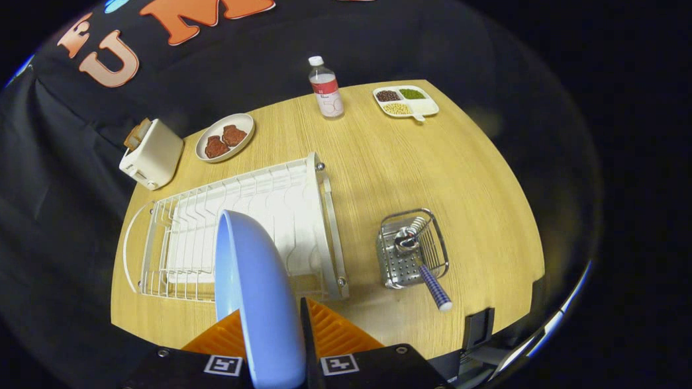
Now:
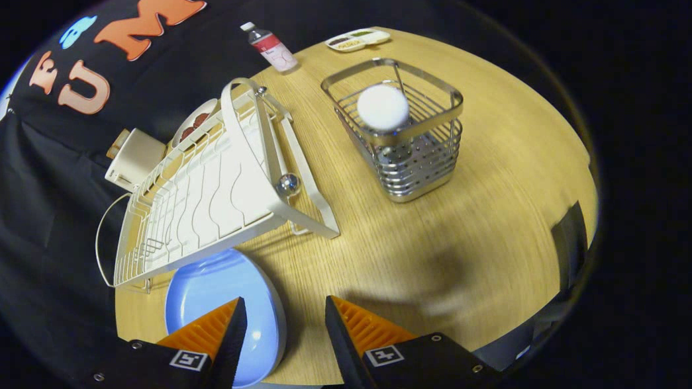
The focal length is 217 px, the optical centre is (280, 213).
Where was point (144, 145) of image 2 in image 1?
[164, 140]
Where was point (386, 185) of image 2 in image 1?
[385, 275]
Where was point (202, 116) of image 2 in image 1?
[232, 128]
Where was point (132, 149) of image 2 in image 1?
[153, 143]
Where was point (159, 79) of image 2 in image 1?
[193, 72]
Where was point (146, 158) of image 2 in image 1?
[164, 154]
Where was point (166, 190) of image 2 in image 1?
[191, 202]
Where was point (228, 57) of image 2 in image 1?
[271, 70]
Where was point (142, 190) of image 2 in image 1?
[171, 202]
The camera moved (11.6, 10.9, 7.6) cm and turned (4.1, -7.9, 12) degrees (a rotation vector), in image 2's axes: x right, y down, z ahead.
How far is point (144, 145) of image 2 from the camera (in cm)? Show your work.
In image 1: (164, 140)
Lens distortion: too large to triangulate
Estimated depth ≈ 57.6 cm
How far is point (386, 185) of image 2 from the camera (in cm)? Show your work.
In image 1: (385, 275)
Lens distortion: too large to triangulate
Estimated depth ≈ 14.5 cm
